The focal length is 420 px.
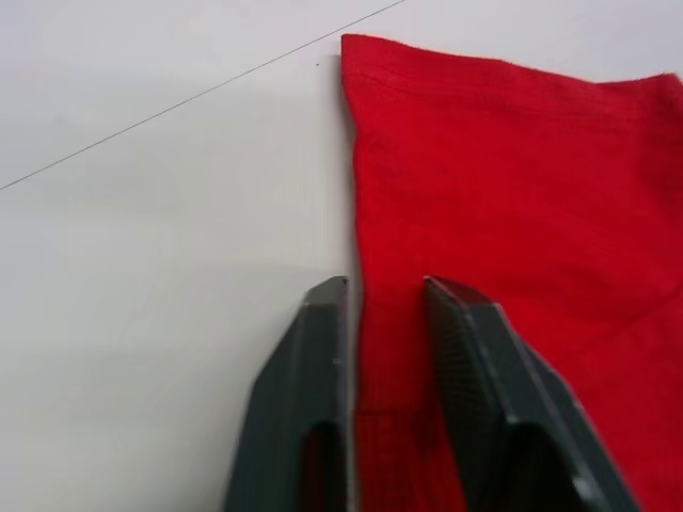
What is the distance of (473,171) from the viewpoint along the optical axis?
0.118m

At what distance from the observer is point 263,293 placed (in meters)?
0.102

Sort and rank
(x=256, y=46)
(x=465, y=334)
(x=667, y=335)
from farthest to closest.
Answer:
(x=256, y=46), (x=667, y=335), (x=465, y=334)

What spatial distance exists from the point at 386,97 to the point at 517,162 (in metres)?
0.043

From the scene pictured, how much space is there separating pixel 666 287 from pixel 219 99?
14.0 centimetres

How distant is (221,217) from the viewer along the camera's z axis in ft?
0.372

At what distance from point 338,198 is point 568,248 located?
62 mm

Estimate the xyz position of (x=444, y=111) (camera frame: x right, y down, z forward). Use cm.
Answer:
(3.1, -4.4, 12.7)

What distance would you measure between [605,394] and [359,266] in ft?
0.209

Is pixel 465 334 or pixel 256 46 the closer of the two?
pixel 465 334

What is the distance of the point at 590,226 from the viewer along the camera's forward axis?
0.114 m

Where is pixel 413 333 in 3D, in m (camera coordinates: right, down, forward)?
(0.016, 0.018, 0.095)

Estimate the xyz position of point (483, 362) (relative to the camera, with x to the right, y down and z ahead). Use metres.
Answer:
(0.022, 0.016, 0.063)

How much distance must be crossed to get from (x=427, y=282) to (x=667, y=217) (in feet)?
0.263

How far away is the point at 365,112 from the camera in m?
0.121

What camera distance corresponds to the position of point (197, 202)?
11.6cm

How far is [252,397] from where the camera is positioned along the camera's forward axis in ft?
0.203

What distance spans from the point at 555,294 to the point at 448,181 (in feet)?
0.131

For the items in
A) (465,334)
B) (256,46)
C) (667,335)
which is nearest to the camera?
(465,334)

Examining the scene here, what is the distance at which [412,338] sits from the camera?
94 millimetres

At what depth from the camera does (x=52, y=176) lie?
118 millimetres

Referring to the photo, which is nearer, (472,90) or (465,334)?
(465,334)

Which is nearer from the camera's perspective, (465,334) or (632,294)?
(465,334)
